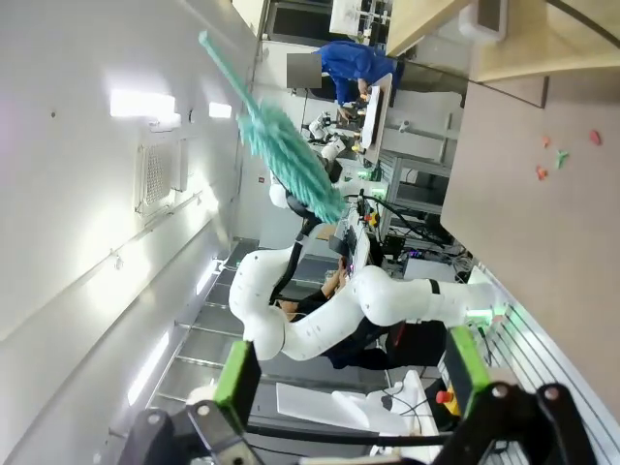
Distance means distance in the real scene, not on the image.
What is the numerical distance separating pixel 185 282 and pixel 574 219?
421.8cm

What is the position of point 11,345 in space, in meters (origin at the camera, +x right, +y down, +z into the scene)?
(-1.495, 0.531, 1.302)

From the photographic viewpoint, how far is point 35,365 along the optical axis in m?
1.498

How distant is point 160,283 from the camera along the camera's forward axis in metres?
3.404

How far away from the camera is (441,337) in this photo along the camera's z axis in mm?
2114

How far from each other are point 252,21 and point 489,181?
16.824ft

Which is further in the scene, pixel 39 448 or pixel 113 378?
pixel 113 378

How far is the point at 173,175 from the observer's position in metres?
3.242

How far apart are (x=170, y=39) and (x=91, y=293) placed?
2.091m

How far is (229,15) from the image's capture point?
3545 millimetres

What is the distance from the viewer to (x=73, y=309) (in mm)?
1885

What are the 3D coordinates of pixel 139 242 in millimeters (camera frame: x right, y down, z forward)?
(-1359, 7, 2739)

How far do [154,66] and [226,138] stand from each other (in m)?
2.350

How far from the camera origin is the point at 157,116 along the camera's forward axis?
2621 millimetres

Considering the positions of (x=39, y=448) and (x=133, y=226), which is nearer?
(x=39, y=448)

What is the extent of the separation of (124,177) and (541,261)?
2.540 m

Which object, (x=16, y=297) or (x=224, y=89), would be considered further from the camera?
(x=224, y=89)

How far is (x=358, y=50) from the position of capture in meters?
2.088

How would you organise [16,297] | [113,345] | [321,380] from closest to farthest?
1. [16,297]
2. [113,345]
3. [321,380]

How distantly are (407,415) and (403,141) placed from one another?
235.3cm

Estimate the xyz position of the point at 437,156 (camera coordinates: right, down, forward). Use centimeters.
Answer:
(115.4, -73.2, 281.5)

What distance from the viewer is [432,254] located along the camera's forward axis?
220.9 cm

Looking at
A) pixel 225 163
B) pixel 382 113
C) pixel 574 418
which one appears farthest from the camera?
pixel 225 163
